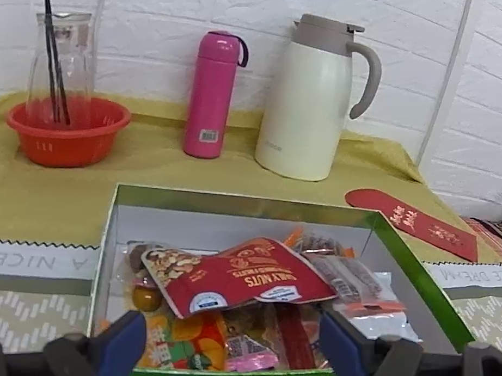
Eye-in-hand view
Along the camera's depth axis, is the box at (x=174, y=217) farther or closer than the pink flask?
closer
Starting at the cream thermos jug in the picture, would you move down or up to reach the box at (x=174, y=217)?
down
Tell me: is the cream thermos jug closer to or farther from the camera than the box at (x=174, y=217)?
farther
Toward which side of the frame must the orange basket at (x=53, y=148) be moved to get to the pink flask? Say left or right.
right
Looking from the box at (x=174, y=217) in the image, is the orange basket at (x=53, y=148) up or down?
up
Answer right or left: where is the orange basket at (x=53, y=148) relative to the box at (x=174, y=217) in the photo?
left
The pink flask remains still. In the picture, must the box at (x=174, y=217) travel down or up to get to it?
up
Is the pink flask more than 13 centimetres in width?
nope
